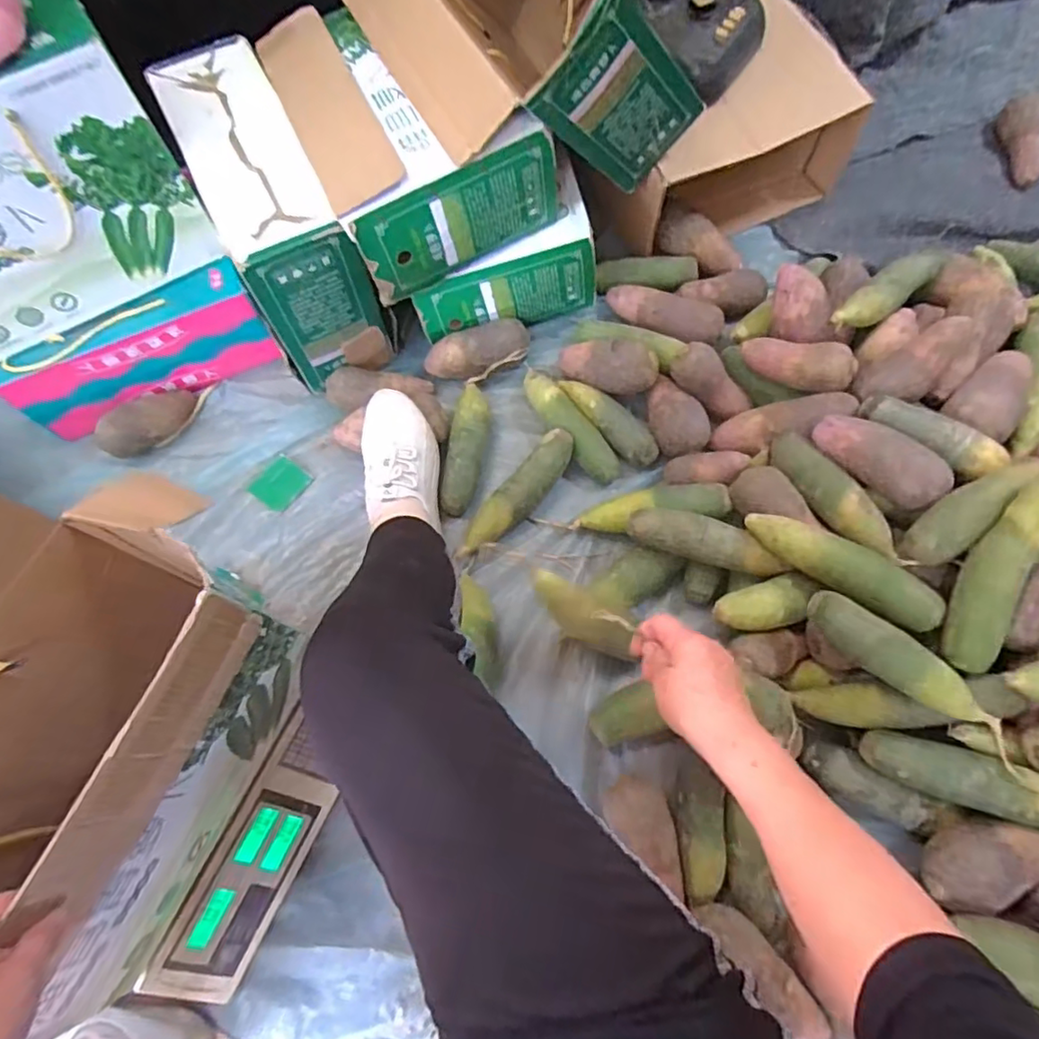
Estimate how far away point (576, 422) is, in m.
0.825
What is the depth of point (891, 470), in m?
0.666
